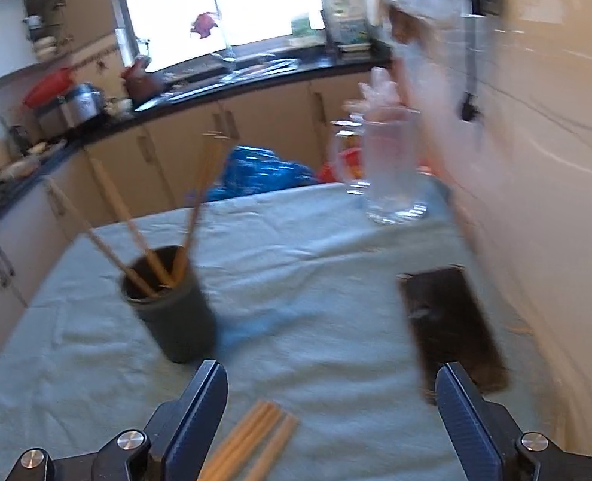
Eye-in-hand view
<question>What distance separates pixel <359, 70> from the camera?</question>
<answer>~1.31 meters</answer>
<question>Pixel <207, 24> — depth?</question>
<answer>~1.50 meters</answer>
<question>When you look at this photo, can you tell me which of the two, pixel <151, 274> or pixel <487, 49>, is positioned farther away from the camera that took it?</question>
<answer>pixel <487, 49></answer>
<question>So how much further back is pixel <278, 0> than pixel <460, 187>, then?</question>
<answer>~0.89 meters</answer>
